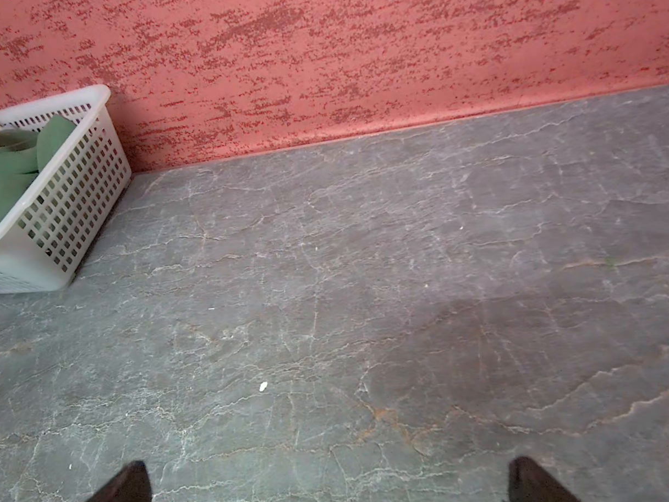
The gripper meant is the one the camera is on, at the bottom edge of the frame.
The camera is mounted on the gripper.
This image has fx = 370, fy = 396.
what's the side-to-side gap from the fingers to the white basket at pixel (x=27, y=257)
Tell me briefly. -> Estimate: 291 millimetres to the left.
How much reach is still needed along the approach axis to get level with the white basket? Answer in a sentence. -> I'd say 264 millimetres.
